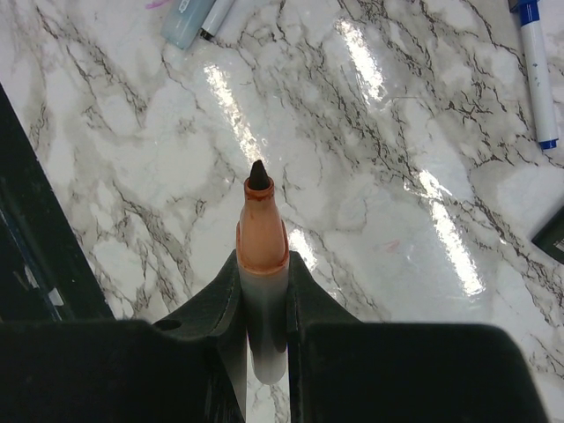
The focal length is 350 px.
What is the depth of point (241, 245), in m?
0.095
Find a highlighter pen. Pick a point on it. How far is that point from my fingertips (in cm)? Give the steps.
Where the fingertips would meet: pixel (270, 259), depth ≈ 14.9 cm
Highlighter pen: pixel (263, 251), depth ≈ 9.3 cm
Forward = object depth - fingertip depth = 9.3 - 14.9 = -5.6 cm
Right of the fingertips ≈ 0.0 cm
Down from the fingertips ≈ -0.9 cm
Total distance = √(forward² + right² + down²) = √((-5.6)² + 0.0² + (-0.9)²) = 5.7 cm
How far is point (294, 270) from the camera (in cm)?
11.7
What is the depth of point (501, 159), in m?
0.212
